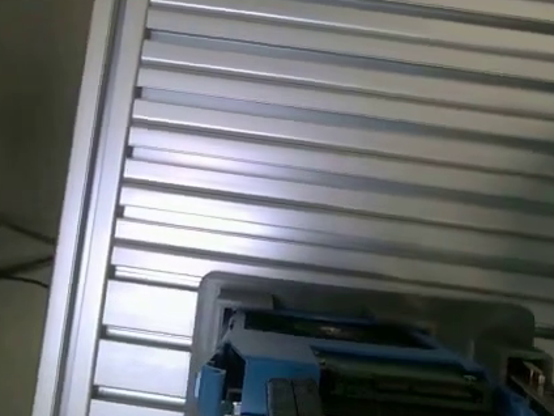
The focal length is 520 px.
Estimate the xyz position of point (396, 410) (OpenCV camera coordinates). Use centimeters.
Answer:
(4.1, 7.0, 18.2)

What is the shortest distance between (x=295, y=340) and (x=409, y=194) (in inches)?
6.27

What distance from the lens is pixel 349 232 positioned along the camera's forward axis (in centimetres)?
33.9

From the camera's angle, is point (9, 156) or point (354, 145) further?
point (9, 156)

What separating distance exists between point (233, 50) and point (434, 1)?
0.454 ft

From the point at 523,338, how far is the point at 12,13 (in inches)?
50.37

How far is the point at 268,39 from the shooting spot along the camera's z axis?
0.342m

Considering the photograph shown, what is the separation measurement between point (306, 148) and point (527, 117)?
0.147m

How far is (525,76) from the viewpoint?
344 mm

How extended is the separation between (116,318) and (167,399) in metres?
0.062

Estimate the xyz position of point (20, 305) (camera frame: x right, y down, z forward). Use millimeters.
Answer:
(-605, 230, 1183)

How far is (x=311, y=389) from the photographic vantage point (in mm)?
145

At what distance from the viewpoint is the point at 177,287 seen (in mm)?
337

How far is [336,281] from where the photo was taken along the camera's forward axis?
0.338 m

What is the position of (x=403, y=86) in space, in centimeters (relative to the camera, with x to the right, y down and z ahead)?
(8.3, -8.0, 34.2)

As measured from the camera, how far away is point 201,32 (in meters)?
0.342

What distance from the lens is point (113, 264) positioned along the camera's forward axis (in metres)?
0.338

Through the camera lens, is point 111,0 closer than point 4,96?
Yes

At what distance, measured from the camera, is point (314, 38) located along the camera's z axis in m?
0.342

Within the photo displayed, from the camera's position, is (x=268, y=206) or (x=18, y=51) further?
(x=18, y=51)

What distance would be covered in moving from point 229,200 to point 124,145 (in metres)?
0.079
